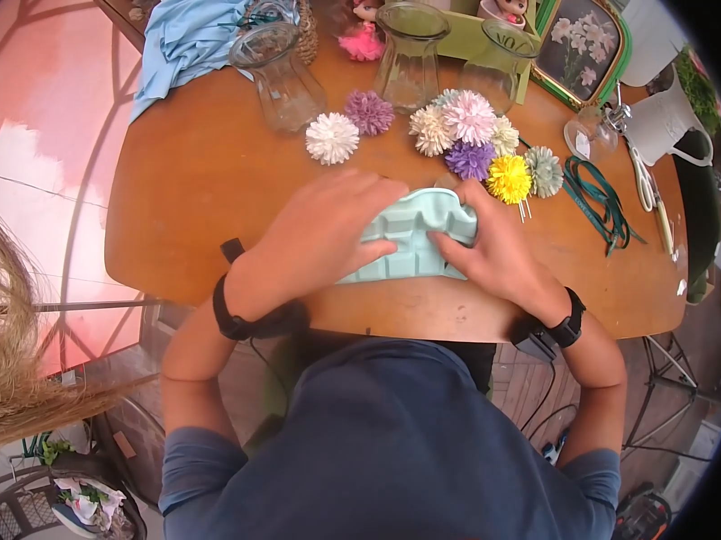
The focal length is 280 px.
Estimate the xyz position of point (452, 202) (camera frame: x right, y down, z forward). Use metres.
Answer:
(0.080, -0.058, 0.225)

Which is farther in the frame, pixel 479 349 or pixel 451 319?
pixel 479 349

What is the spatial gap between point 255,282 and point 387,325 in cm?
16.8

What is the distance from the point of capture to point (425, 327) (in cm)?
32.1

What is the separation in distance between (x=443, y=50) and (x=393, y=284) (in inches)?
12.24

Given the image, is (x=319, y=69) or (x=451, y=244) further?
(x=319, y=69)

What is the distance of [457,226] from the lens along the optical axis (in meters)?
0.23

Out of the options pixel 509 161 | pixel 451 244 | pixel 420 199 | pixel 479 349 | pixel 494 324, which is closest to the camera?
pixel 420 199

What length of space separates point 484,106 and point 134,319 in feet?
5.48

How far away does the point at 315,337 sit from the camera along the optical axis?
535 mm

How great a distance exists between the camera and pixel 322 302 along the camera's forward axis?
0.32 m

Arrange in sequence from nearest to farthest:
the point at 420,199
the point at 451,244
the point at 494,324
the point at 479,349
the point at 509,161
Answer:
the point at 420,199 < the point at 451,244 < the point at 509,161 < the point at 494,324 < the point at 479,349

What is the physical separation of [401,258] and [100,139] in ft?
3.59

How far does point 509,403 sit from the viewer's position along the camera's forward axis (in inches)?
40.63

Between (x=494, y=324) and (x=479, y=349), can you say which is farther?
(x=479, y=349)

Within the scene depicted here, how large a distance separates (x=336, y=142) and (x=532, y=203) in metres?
0.27

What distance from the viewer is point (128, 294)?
1060 mm

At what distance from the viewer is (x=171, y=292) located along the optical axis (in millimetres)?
351

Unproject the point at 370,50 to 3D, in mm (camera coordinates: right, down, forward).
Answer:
(25, -320, 311)

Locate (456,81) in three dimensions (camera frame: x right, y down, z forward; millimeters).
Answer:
(133, -244, 286)

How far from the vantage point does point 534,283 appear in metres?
0.23

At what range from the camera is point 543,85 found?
0.33 m

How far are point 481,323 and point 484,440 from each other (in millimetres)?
143
